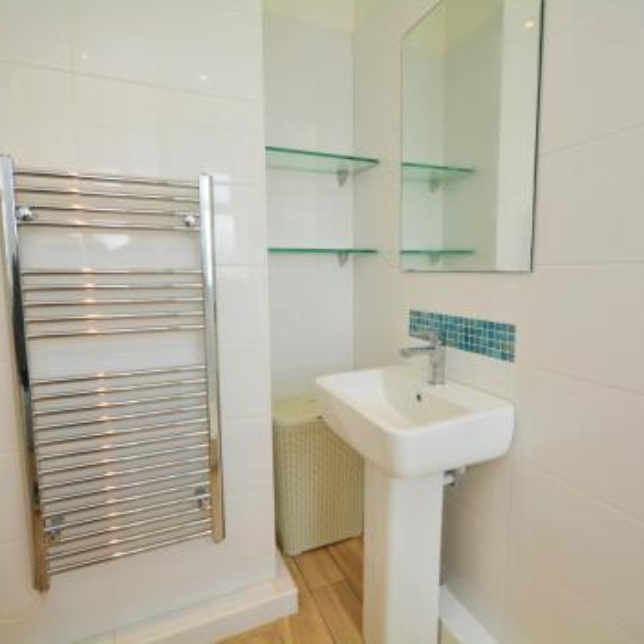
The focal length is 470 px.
When the chrome heated towel rail and the wicker laundry basket are compared by distance to the camera, the closer is the chrome heated towel rail.
Comparing the point at (502, 361) and the point at (346, 222), the more distant object is the point at (346, 222).
In camera coordinates, the point at (558, 432) has a depth of 1.08m.
The actual distance between the point at (436, 66) and the wicker laundry basket at (313, 480) is close to 1.45m.
The point at (436, 66) is at a depth of 1.48m.
The segment joining the chrome heated towel rail at (112, 361) and the point at (558, 432) has a length of 1.14m.
The segment joining the point at (346, 222) and the point at (502, 361) has a length of 0.98m.
